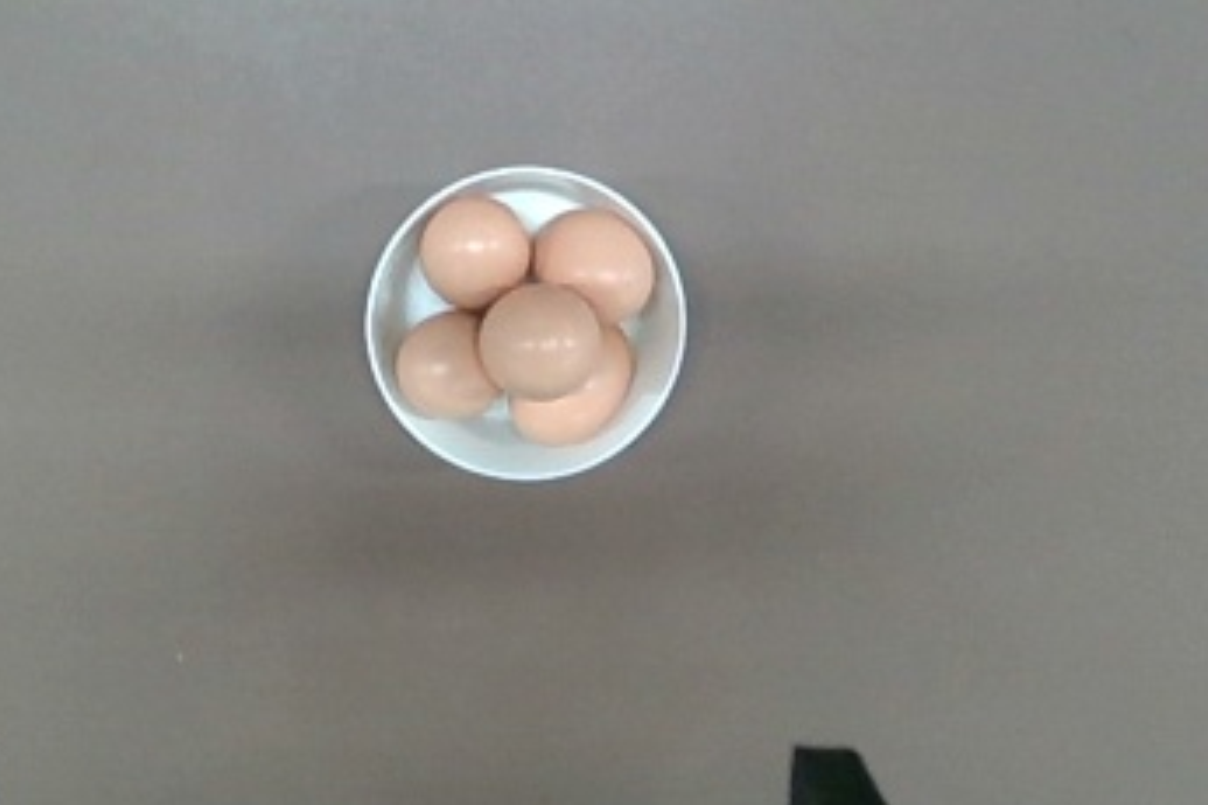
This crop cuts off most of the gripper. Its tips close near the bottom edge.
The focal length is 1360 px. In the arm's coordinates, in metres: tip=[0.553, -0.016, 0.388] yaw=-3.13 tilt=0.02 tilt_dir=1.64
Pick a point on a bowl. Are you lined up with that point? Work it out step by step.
Bowl: at (523, 320)
Going straight down, the gripper lands at: (453, 317)
Gap right in the picture ≈ 0.026 m
Gap up in the picture ≈ 0.003 m
Picture right, in the arm's axes = (cos(yaw), sin(yaw)) = (cos(-3.13), sin(-3.13)) = (-1.000, -0.012)
Picture up, in the arm's axes = (-sin(yaw), cos(yaw)) = (0.012, -1.000)
Move = gap right × picture right + gap up × picture up = 0.026 × (-1.000, -0.012) + 0.003 × (0.012, -1.000) = (-0.026, -0.003) m
Target = tip + move = (0.553, -0.016) + (-0.026, -0.003) = (0.527, -0.019) m
Distance to move = √((-0.026)² + (-0.003)²) = 0.026 m
Lined up (within 0.02 m)? 0.026 ≥ 0.02, so no
